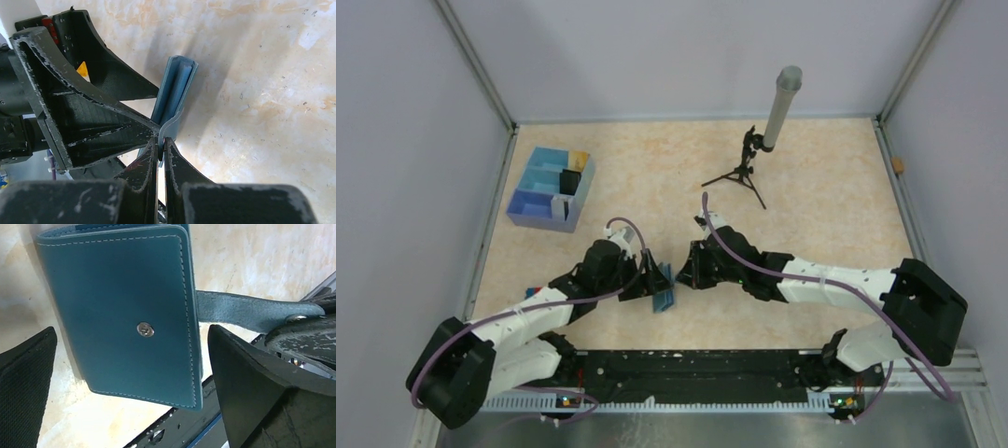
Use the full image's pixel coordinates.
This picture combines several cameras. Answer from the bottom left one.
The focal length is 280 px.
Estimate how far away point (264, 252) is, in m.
0.318
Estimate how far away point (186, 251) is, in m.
0.111
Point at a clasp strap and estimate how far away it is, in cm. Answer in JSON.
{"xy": [243, 312], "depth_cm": 13.2}
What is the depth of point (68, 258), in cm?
13.3
